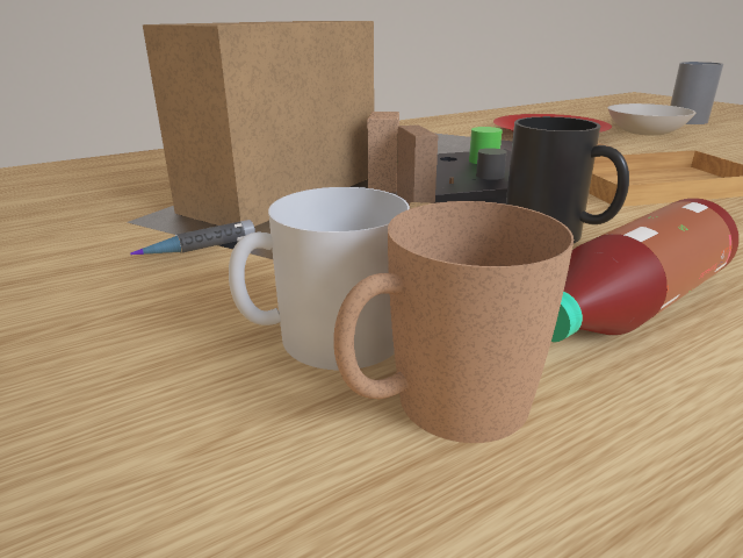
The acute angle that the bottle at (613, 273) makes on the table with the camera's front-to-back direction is 50 deg.
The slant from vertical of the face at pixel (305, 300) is 1 deg.
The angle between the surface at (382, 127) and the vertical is 0 deg.
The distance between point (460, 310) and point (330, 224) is 17.3 cm.
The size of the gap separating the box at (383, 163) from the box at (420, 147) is 0.8 cm.
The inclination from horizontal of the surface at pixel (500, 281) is 89 deg.
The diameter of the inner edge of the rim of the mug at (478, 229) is 9.0 cm.
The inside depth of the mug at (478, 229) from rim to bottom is 10.1 cm.
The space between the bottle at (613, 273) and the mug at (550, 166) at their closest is 3.2 cm.
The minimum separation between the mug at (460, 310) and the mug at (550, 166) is 21.0 cm.
